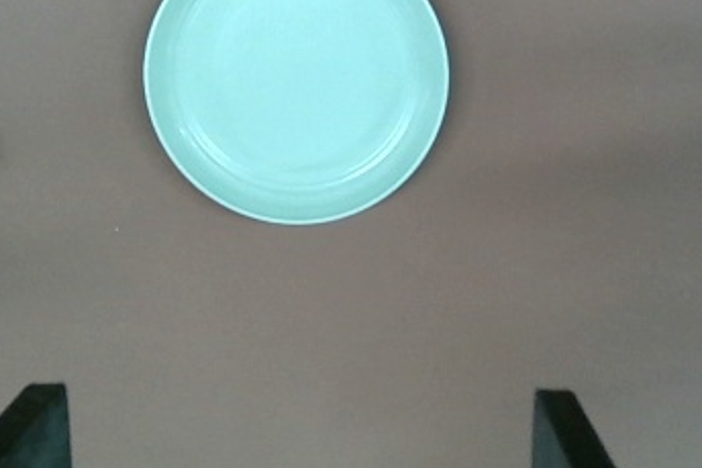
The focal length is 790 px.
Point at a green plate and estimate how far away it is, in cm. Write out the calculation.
Location: (298, 72)
Edges: (141, 75), (449, 75)
Size in pixels = 449 - 141 = 308 px
True size: about 20.1 cm
Distance = focal length * true size / size in pixels = 790 * 20.1 / 308 = 51.6 cm
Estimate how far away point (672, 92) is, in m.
0.549
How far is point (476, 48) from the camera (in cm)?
53.9
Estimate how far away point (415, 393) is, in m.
0.601
